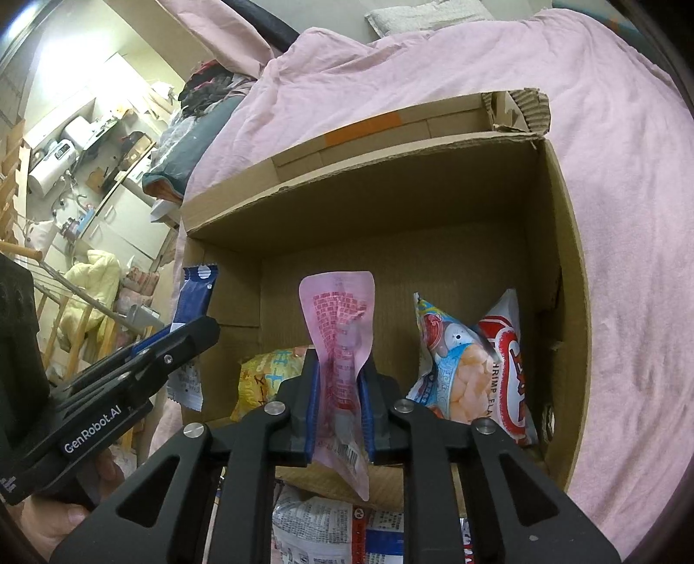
1. Tell me how far it is between the point at column 532, row 374 and the point at column 231, row 185. Measure in millimetres.
334
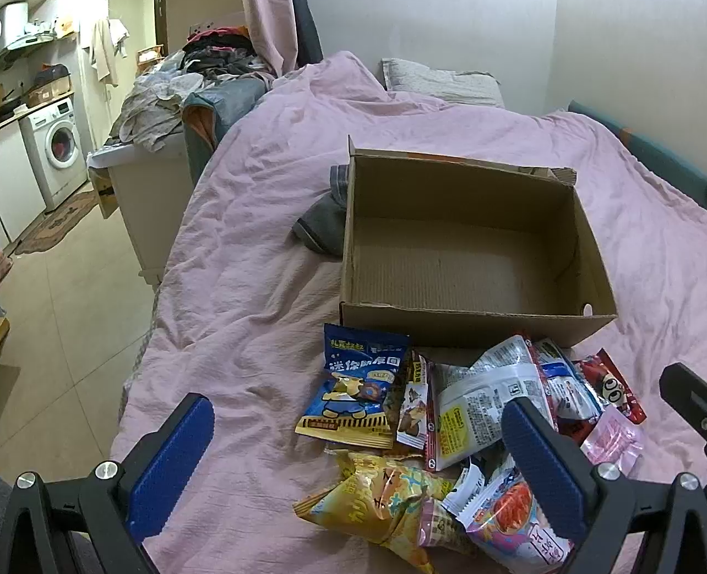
2. Tell me how far it is between the point at column 204, row 251 and the point at column 468, row 38. Measure in millimetres.
1752
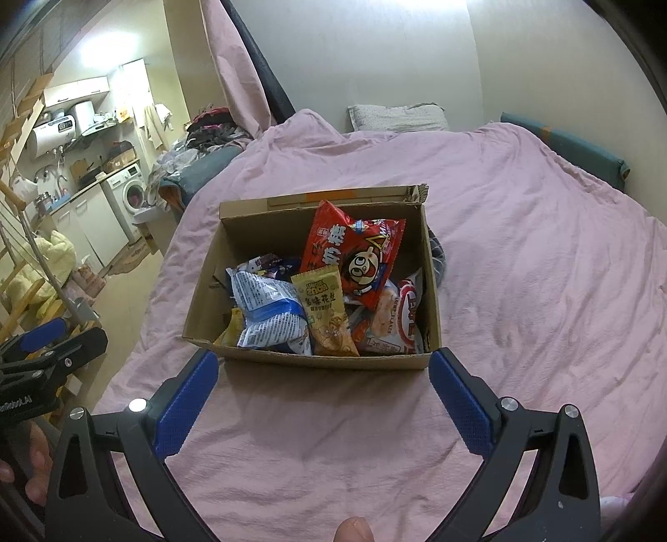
3. Tell me how far it is between the point at column 145, row 145 and the point at column 506, row 319. Measure in millimetres.
3342
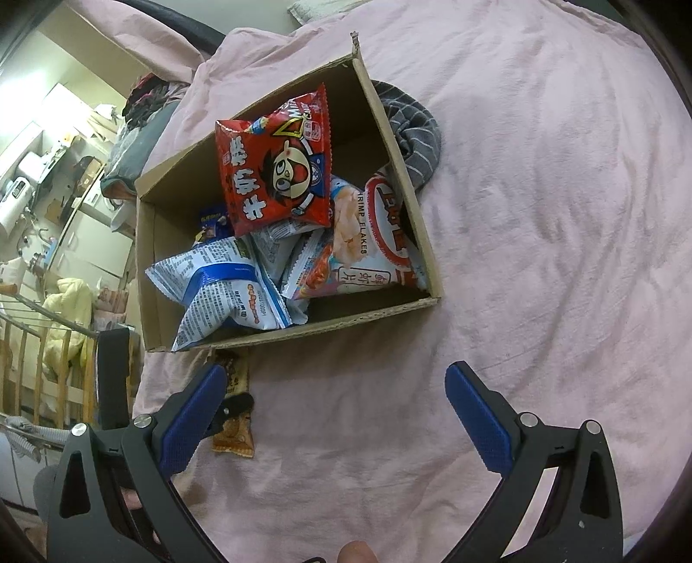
4. Tell me how far it is between the point at column 243, row 422 and the point at column 284, row 363. Measure in millimetres.
74
